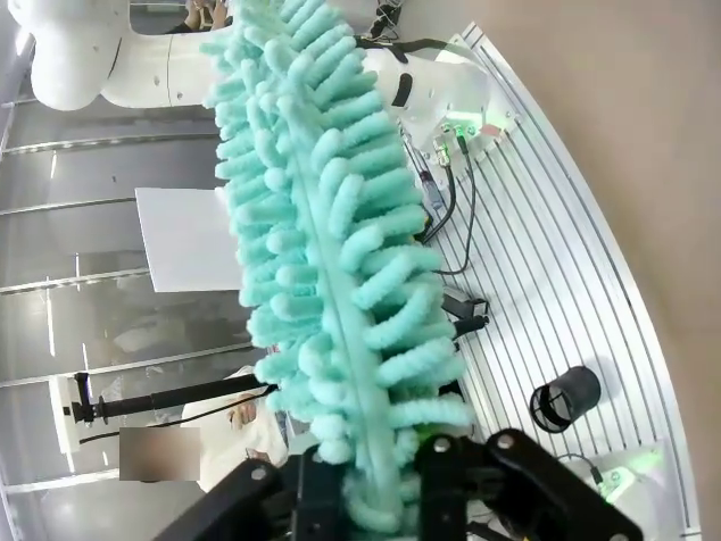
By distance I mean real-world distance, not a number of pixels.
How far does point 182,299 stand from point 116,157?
1425 millimetres

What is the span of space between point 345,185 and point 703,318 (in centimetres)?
41.5

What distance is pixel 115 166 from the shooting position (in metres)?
2.887

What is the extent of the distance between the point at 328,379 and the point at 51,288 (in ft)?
10.000

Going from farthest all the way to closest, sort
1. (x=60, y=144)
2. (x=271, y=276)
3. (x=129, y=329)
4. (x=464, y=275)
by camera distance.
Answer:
1. (x=60, y=144)
2. (x=129, y=329)
3. (x=464, y=275)
4. (x=271, y=276)

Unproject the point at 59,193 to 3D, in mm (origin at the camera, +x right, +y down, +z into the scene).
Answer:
(-2369, -617, 2573)

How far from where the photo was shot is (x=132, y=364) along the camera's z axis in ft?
7.636

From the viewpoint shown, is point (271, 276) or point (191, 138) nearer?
point (271, 276)

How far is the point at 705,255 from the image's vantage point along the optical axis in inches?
12.06

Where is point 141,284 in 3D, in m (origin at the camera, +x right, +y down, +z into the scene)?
(-1.532, 0.094, 2.585)

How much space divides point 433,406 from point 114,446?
2.647 metres

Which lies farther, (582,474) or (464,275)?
(464,275)

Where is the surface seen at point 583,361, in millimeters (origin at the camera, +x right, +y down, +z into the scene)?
(367, 149, 592)

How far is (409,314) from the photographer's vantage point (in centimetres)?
10.8

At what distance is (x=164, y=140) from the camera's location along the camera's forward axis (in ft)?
10.459

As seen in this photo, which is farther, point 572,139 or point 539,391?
point 539,391

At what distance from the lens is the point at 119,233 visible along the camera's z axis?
2686mm

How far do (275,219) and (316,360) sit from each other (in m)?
0.046

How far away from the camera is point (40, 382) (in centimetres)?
198.2

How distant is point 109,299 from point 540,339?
269.9 cm

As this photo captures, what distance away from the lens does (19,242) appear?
7.458 feet

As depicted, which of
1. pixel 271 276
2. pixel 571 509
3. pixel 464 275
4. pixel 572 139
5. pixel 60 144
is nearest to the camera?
pixel 571 509

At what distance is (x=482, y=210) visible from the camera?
747 millimetres
